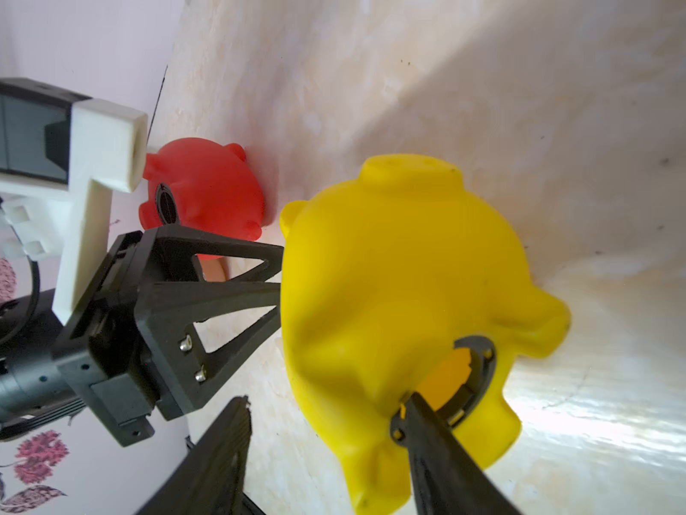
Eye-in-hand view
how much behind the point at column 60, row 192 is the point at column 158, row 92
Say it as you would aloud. Forty-nine centimetres
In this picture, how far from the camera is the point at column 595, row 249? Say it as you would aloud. Twelve centimetres
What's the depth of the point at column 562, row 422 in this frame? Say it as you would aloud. Fourteen centimetres
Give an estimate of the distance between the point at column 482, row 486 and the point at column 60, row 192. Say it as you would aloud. Seventeen centimetres
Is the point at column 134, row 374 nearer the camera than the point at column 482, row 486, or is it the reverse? The point at column 482, row 486
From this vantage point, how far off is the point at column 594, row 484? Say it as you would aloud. Thirteen centimetres
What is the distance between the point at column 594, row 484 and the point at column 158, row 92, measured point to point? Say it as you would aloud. Eighty-two centimetres
